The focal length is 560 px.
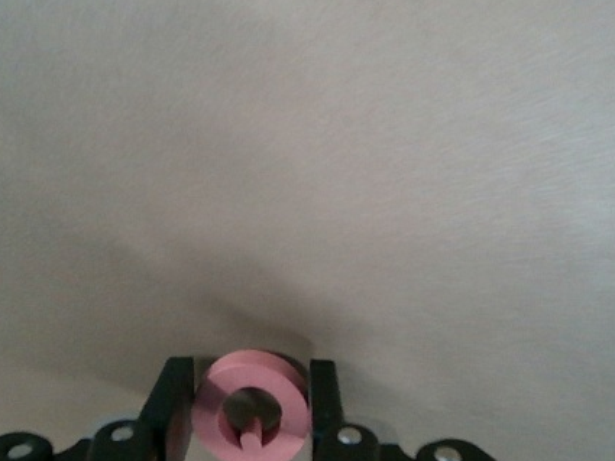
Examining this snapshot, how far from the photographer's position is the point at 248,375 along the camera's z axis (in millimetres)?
156

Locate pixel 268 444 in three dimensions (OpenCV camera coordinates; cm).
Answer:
(-1.1, 6.0, 16.1)

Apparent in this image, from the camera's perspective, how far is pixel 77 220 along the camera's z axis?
15.5cm

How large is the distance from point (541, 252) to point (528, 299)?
0.014 metres

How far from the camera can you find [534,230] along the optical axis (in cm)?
15.5

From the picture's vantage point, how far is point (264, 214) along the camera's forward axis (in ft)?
0.506

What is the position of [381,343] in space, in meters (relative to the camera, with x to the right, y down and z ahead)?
(0.021, 0.032, 0.163)

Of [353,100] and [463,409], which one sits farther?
[463,409]

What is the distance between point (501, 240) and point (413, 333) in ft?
0.117

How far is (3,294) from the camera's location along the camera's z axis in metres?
0.160

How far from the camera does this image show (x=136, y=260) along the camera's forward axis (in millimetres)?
157

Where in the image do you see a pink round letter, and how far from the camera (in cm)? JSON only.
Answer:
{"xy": [246, 412], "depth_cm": 16.6}

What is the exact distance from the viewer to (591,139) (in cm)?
14.9

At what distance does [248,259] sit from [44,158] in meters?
0.063

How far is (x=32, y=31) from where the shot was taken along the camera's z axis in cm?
14.2

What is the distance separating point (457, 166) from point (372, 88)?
3.1 centimetres
